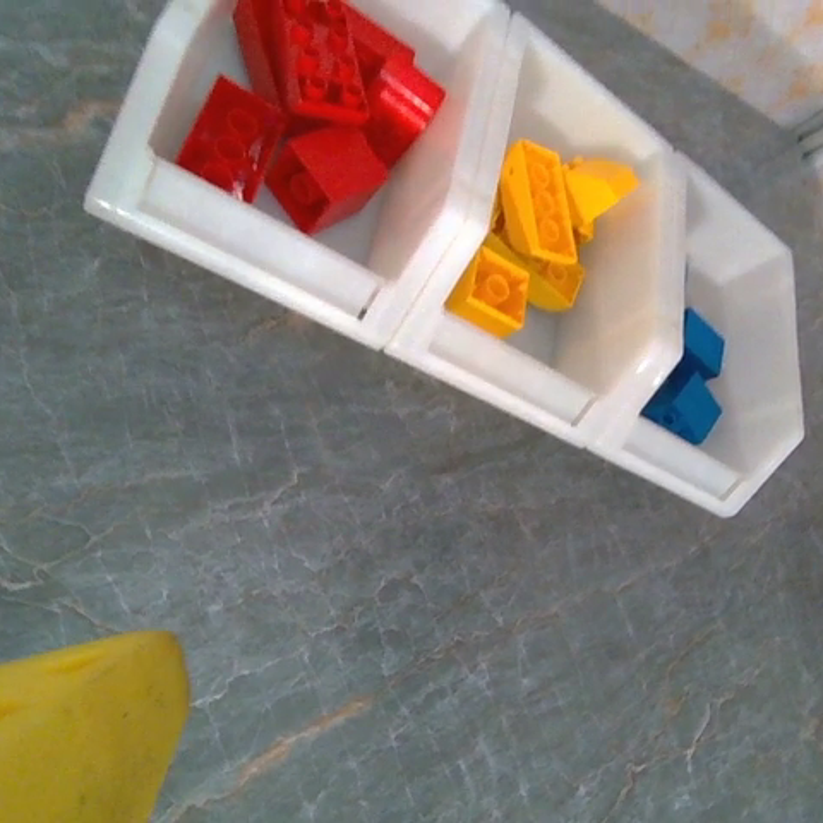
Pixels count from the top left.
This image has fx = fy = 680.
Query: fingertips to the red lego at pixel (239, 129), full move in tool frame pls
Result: left 11.6 centimeters, then up 5.7 centimeters, then forward 23.6 centimeters
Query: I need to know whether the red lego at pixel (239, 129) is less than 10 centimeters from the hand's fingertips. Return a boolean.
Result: false
